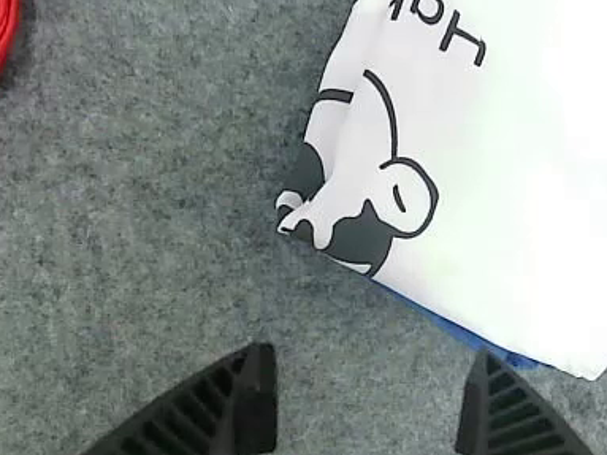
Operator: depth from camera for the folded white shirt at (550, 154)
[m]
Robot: The range from the camera to the folded white shirt at (550, 154) is 0.257 m.
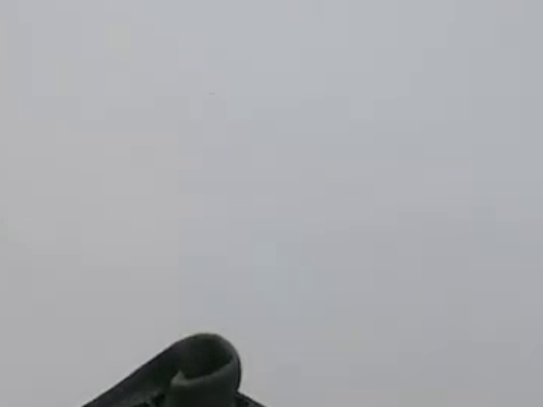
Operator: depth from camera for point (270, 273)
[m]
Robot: The range from the camera to point (270, 273) is 0.382 m.
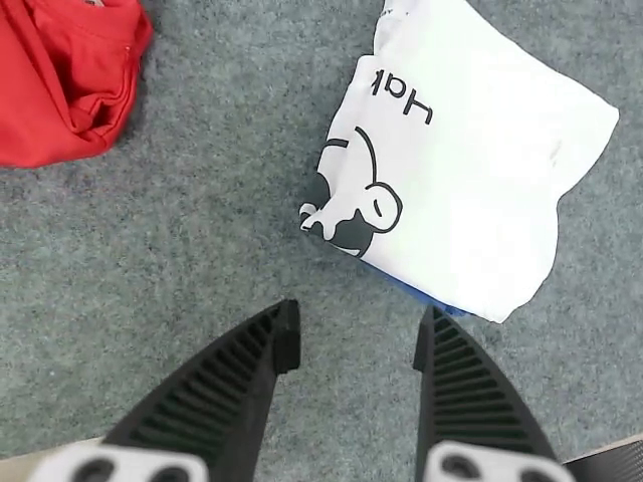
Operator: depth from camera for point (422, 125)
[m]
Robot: The range from the camera to point (422, 125) is 0.257 m.
